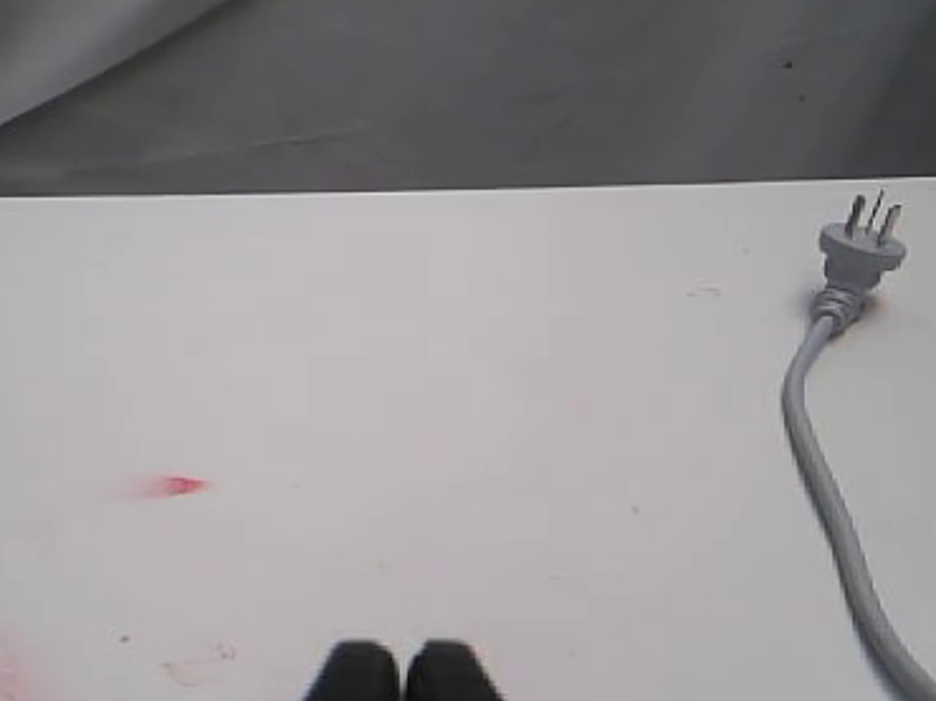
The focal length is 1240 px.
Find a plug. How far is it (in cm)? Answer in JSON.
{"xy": [861, 251], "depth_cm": 50.7}
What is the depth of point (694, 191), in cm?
65.5
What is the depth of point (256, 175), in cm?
128.7
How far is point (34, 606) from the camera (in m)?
0.42
